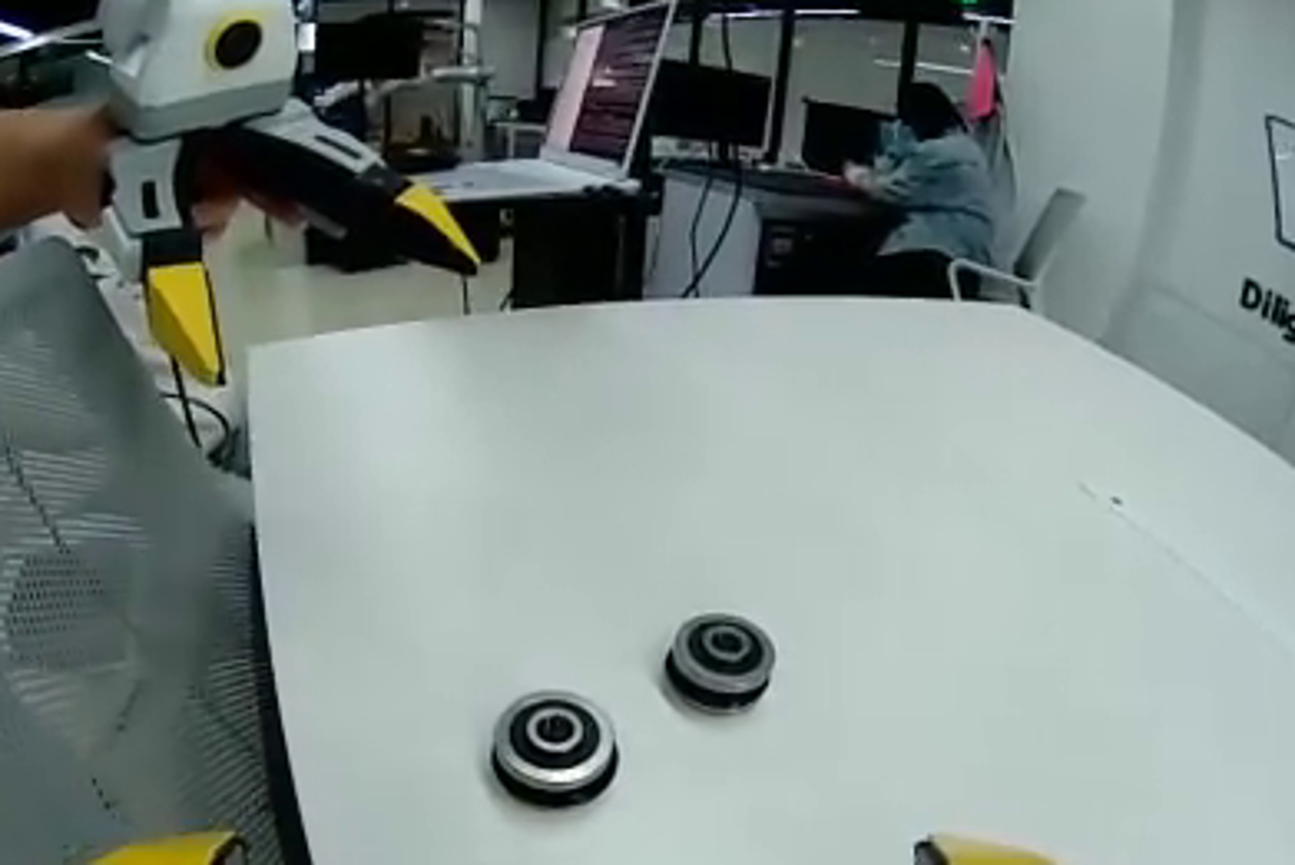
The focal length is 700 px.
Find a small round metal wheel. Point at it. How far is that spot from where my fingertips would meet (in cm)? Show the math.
Where the fingertips would meet: at (578, 834), depth ≈ 12.5 cm
Small round metal wheel: at (551, 750), depth ≈ 22.3 cm
Ahead = object depth - fingertip depth = 22.3 - 12.5 = 9.8 cm
Right of the fingertips ≈ -0.6 cm
Down from the fingertips ≈ 1.6 cm
Distance = √(ahead² + right² + down²) = √(9.8² + (-0.6)² + 1.6²) = 9.9 cm
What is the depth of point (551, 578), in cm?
33.0
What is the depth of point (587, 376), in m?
0.54
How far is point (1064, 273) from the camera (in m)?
1.68
